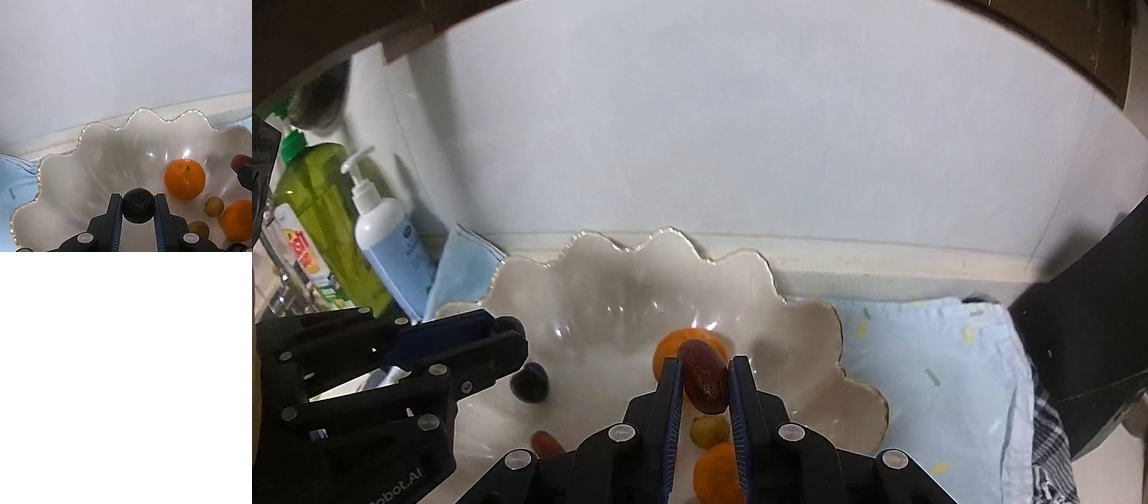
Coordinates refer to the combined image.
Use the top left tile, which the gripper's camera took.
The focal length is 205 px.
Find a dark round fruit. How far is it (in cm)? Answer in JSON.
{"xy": [138, 206], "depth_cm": 11.6}
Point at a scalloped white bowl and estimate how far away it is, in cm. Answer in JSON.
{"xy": [107, 138], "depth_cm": 22.0}
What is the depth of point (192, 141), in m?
0.236
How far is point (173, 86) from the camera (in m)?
0.241
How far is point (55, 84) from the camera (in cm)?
18.0
